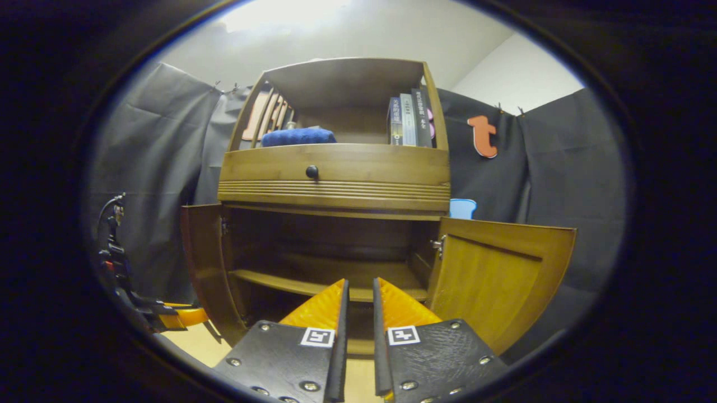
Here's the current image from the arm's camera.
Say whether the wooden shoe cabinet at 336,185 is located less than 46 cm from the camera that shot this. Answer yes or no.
Yes.
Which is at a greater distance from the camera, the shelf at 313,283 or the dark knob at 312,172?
The shelf.
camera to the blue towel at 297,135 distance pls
39.1 cm.
